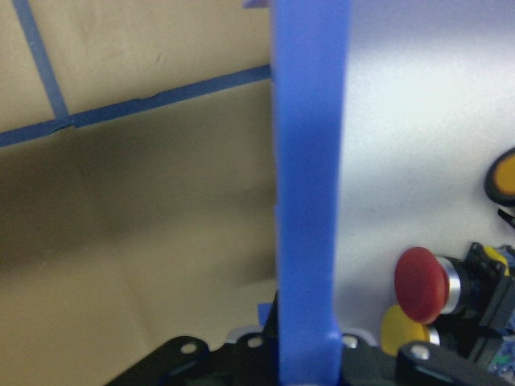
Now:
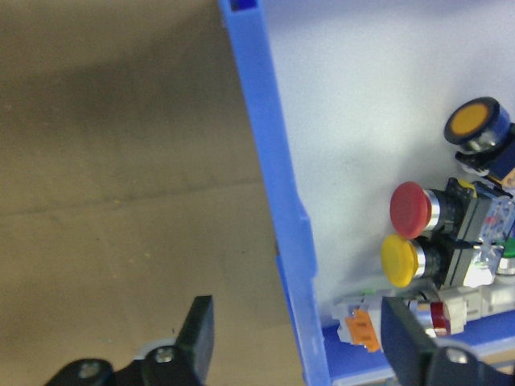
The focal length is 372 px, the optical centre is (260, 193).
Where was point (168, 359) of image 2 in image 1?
on the gripper
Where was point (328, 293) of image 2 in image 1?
out of view
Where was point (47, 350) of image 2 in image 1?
out of view
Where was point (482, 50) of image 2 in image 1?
out of view
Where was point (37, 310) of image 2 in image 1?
out of view
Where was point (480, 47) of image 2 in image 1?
out of view
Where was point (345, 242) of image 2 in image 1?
out of view
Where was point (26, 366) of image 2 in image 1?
out of view
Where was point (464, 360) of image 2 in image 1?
on the gripper
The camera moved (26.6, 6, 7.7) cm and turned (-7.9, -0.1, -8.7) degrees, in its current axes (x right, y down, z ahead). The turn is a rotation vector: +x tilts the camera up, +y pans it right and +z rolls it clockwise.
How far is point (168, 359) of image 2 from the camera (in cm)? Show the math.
In image 1: it moves with the camera, so can't triangulate
Estimated depth ≈ 10.4 cm
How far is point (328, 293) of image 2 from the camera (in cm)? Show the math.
In image 1: out of view, so can't triangulate
Estimated depth ≈ 31.5 cm
